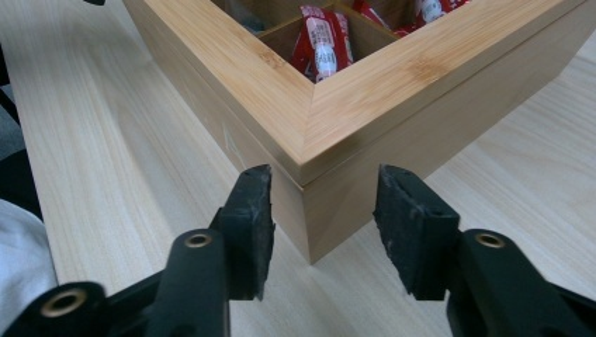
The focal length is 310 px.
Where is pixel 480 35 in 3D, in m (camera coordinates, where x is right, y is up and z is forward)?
(0.067, 0.049, 0.112)

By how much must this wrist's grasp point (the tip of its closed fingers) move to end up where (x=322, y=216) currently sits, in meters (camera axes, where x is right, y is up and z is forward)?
(0.001, -0.012, 0.006)

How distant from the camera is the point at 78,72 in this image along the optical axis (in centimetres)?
26.4

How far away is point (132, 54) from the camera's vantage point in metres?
0.274

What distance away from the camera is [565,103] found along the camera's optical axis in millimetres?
206

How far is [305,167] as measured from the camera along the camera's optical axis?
0.280 ft

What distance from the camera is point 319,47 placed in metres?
0.130

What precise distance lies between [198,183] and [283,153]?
11.3 centimetres

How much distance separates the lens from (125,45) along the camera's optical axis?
28.3 centimetres

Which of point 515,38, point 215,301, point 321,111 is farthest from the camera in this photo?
point 515,38

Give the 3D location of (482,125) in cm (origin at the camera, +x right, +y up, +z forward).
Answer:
(11.1, 2.5, 18.1)

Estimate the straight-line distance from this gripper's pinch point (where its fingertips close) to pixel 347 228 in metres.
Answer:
0.046

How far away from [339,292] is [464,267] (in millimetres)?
91

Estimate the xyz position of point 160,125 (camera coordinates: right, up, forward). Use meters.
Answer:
(-0.098, 0.030, 0.219)

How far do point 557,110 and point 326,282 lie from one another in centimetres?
19.3

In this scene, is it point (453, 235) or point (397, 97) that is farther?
point (397, 97)

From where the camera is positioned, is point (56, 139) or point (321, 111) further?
point (56, 139)

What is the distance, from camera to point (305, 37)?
144 mm

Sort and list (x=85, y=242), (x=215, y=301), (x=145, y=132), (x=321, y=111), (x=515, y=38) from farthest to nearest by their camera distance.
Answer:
1. (x=145, y=132)
2. (x=85, y=242)
3. (x=515, y=38)
4. (x=321, y=111)
5. (x=215, y=301)

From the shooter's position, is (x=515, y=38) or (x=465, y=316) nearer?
(x=465, y=316)

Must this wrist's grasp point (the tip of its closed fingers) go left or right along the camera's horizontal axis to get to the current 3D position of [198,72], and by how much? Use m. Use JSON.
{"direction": "left", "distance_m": 0.046}

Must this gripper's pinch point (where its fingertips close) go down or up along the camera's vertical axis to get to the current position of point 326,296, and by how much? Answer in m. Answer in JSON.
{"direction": "down", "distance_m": 0.055}

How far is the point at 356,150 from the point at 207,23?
83 mm

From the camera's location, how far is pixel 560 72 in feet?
0.712

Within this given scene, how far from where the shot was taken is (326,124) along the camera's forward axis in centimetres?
9.0

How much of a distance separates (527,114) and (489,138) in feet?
0.122

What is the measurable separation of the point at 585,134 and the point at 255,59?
211mm
